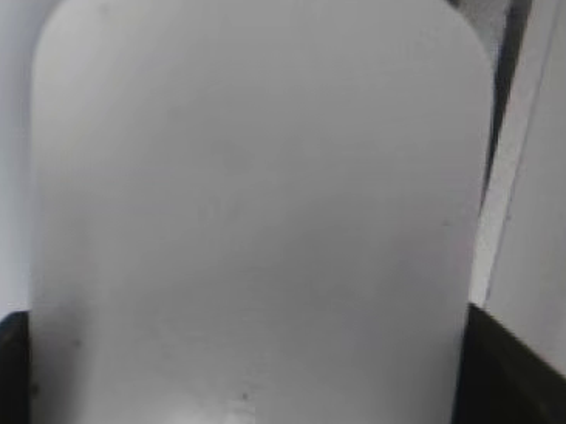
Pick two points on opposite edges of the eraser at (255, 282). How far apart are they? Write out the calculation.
Physical span ~ 5.8 cm
Opposite edges: (33, 281), (468, 284)
Span in pixels = sqrt((468 - 33)**2 + (284 - 281)**2) = 435 px
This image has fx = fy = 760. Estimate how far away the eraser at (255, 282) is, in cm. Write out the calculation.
Distance from the camera = focal length * physical span / span in pixels = 760 * 5.8 / 435 = 10.1 cm
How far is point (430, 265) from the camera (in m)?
0.101
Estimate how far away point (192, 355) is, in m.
0.101
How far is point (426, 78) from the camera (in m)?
0.097
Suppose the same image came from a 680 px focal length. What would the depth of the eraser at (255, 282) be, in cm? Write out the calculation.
Distance from the camera = focal length * physical span / span in pixels = 680 * 5.8 / 435 = 9.1 cm
